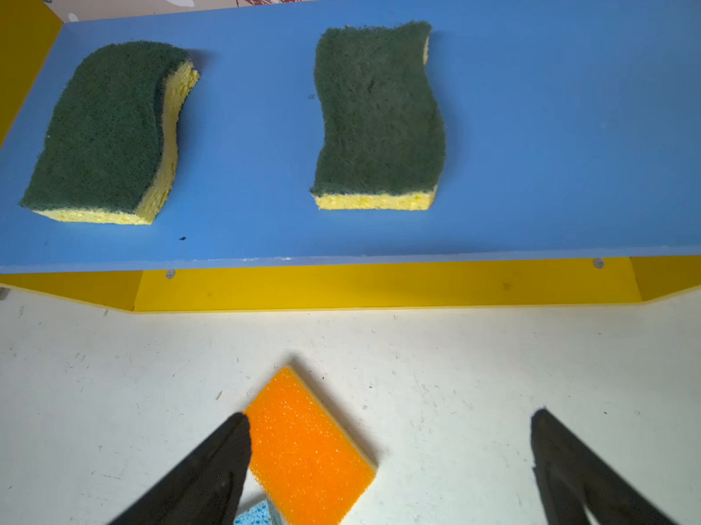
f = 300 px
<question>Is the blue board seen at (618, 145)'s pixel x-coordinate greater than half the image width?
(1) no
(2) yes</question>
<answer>2</answer>
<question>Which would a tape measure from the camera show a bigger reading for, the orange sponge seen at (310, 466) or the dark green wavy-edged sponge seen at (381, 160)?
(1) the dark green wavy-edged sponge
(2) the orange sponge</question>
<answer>2</answer>
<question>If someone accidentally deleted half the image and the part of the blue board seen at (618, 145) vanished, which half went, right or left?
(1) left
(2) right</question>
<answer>2</answer>
